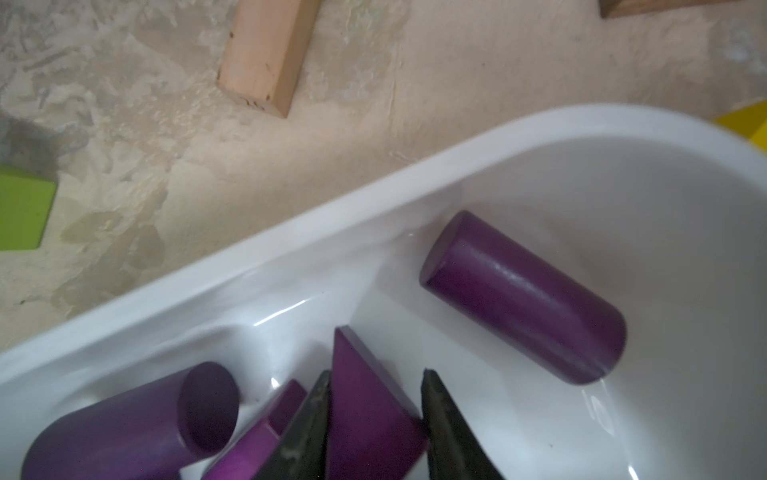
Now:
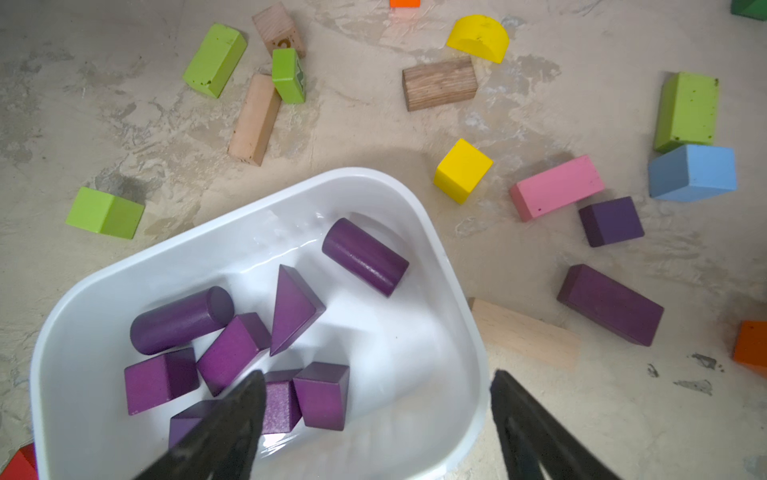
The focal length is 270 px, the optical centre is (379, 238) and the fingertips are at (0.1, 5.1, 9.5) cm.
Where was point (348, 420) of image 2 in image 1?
out of view
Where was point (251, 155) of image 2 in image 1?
[269, 93]
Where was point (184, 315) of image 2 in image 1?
[134, 439]
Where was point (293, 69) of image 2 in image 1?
out of view
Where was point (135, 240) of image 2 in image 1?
[44, 250]
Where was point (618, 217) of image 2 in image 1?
out of view
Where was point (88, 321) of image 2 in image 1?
out of view
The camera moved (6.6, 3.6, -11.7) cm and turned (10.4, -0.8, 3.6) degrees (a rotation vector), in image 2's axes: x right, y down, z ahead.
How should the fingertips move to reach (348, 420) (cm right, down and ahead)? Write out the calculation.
Same point in image 1: out of view, so can't triangulate
Depth by eye ≈ 20.1 cm
Right of the camera ≈ -2.3 cm
Down from the camera ≈ 12.7 cm
From the fingertips = (right, down, depth) - fingertips = (-2.3, 12.7, 20.1) - (0.1, 5.1, 9.5) = (-2.4, 7.6, 10.6) cm
Between the fingers? no
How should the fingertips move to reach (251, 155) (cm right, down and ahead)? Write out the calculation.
Same point in image 1: (269, 93)
Lens distortion: small
Corrected for the turn = (269, 93) rotated by (-10.4, 0.8, -3.6) degrees = (274, 158)
Disparity in x = 274 - 251 = 23 px
Pixels from centre = 274 - 379 = -105 px
Depth = (focal length · move right - pixels from centre · move ahead) / disparity = (270 · 6.6 - (-105) · (-11.7)) / 23 = (1782 - 1228.5) / 23 = 553.5 / 23 = 24.1 cm
Right of the camera ≈ -11.5 cm
Down from the camera ≈ -6.9 cm
From the fingertips = (right, down, depth) - fingertips = (-11.5, -6.9, 24.1) - (0.1, 5.1, 9.5) = (-11.6, -12.0, 14.6) cm
Between the fingers? no
